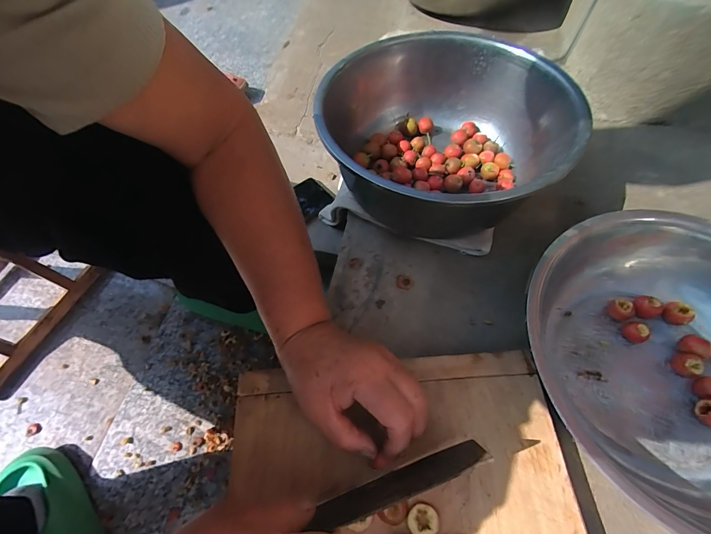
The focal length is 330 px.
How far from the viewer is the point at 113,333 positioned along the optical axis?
58.4cm

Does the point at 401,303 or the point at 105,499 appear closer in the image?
the point at 401,303

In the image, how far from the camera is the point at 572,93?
1.242 ft

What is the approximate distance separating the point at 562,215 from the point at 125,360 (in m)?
0.711

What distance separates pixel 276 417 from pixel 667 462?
35.9 centimetres

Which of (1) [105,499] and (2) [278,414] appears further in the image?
(1) [105,499]

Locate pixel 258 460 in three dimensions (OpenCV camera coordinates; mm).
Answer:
(-85, 168, 292)

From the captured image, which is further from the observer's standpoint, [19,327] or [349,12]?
[349,12]

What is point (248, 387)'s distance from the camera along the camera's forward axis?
32.1 cm

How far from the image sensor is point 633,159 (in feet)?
1.608

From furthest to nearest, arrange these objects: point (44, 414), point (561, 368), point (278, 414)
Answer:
1. point (44, 414)
2. point (561, 368)
3. point (278, 414)

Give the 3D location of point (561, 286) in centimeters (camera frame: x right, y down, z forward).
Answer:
(22.3, 2.1, 36.3)

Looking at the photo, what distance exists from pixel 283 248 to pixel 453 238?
0.218 metres

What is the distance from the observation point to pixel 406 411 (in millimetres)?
251

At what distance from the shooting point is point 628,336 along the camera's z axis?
35.4cm

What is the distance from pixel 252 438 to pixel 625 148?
62.8 centimetres

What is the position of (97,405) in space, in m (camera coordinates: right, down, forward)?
(-0.407, 0.219, 0.529)

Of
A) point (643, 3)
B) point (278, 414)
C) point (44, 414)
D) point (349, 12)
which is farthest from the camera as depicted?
point (349, 12)

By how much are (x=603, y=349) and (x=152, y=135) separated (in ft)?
1.523

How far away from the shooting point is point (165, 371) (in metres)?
0.546

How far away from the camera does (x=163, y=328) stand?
1.906ft

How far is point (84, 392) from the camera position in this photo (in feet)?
1.771

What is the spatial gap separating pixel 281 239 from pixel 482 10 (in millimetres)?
787
